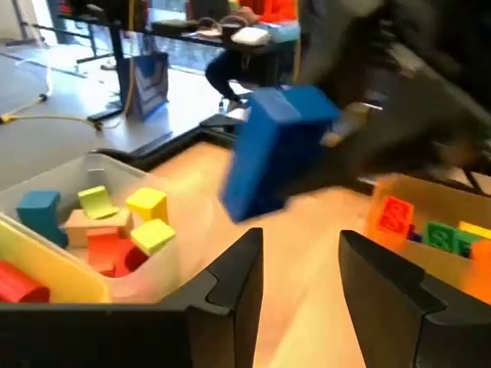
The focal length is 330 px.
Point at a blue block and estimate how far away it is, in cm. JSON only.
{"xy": [295, 113], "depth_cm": 12.3}
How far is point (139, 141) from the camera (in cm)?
246.2
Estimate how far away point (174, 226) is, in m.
0.368
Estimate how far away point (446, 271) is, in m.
0.316
